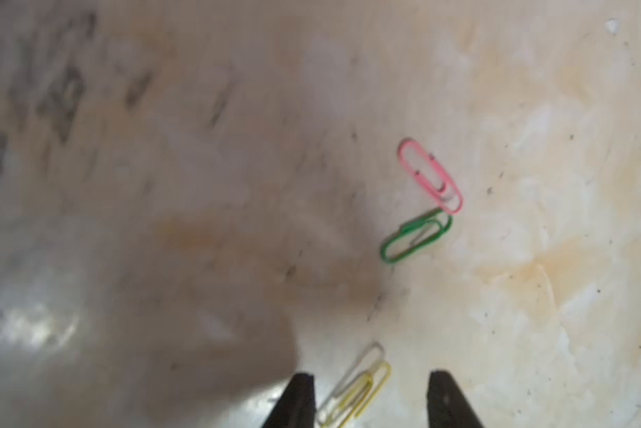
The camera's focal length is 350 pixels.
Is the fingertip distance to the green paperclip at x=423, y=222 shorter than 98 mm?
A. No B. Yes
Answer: B
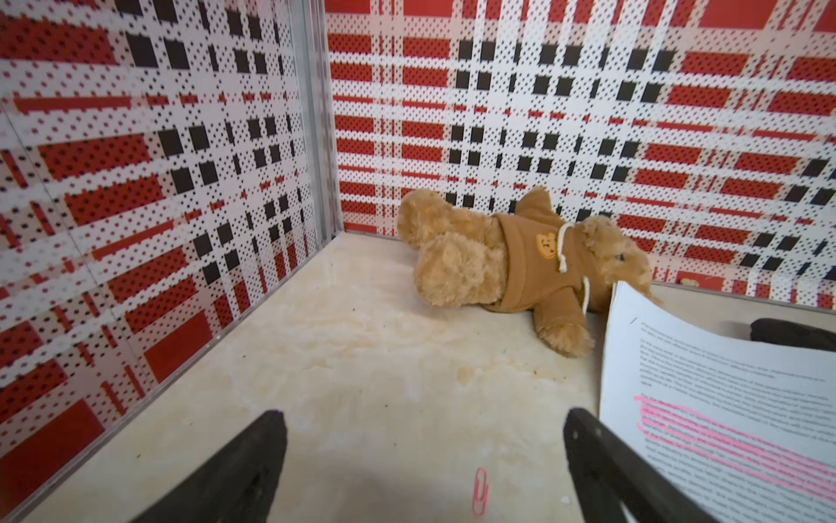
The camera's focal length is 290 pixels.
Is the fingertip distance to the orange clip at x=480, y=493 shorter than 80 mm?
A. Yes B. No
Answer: B
